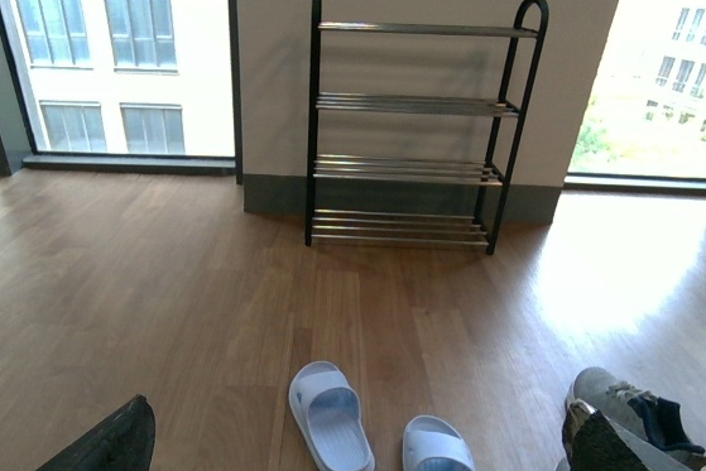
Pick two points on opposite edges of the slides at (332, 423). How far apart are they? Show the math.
Real size ≈ 10.0 cm
Edge pixels: (303, 437), (360, 410)
Size in the image = √((360 − 303)² + (437 − 410)²) = 63 px
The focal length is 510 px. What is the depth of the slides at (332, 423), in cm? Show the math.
Distance from the camera = focal length × real size / size in the image = 510 × 10.0 / 63 = 81.0 cm
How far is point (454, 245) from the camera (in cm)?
135.2
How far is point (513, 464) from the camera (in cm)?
73.5
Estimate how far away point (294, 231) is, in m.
1.409
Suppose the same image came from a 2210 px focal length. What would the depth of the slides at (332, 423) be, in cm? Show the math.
Distance from the camera = focal length × real size / size in the image = 2210 × 10.0 / 63 = 350.8 cm
